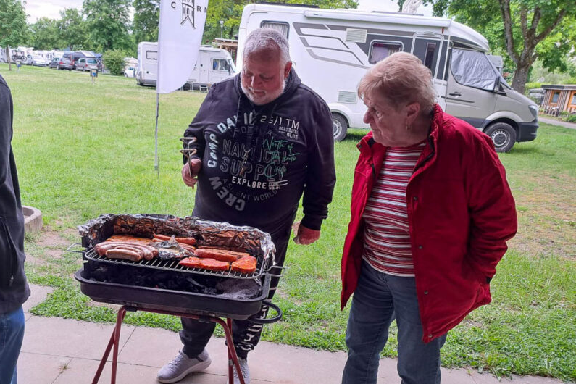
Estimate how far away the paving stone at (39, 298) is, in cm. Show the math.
Edge pixels: (36, 284), (28, 313)
Actual size ≈ 23.6 cm
Size in the image = sqrt((36 - 28)^2 + (313 - 284)^2) = 30 px
Focal length ≈ 500 px
Distance from the camera = focal length * actual size / size in the image = 500 * 23.6 / 30 = 393.3 cm
